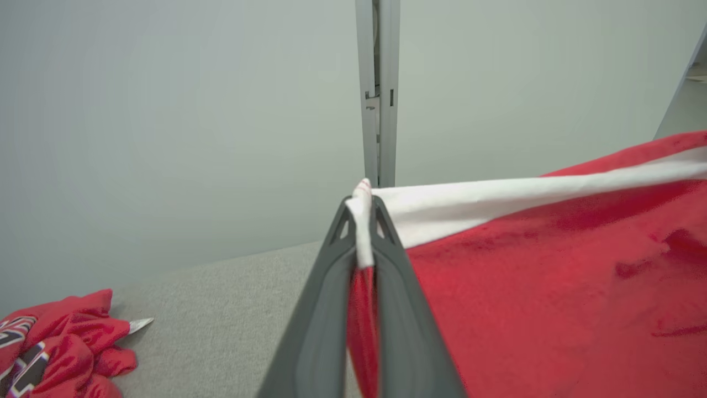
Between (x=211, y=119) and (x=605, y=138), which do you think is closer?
(x=211, y=119)

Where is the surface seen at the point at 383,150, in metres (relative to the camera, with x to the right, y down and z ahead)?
(0.069, -0.095, 0.622)

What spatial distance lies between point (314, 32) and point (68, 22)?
37.1 cm

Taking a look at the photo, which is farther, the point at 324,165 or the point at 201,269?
the point at 324,165

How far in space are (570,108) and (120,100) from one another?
1.005m

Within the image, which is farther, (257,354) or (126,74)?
(126,74)

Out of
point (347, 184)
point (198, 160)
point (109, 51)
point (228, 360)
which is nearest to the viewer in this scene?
point (228, 360)

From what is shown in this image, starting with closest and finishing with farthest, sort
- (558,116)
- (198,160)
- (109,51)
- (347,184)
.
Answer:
(109,51) → (198,160) → (347,184) → (558,116)

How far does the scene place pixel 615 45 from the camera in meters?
0.635

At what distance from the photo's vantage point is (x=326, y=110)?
53.8cm

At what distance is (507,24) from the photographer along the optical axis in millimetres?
544

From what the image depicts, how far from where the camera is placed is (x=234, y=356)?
23.8 centimetres

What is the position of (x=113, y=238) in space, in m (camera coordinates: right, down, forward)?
(-0.505, 0.100, 0.549)

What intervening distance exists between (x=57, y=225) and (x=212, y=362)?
0.545 meters

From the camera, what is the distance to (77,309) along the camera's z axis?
0.248m

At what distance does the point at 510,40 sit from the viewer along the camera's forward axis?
0.563m

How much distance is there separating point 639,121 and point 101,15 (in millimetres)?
1336

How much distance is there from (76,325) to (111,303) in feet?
0.303

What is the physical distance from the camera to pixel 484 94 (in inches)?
24.10

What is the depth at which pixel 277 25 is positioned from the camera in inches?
17.59

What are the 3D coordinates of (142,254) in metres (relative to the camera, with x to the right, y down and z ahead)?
(-0.469, 0.140, 0.583)

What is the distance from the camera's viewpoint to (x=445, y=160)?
0.673 metres
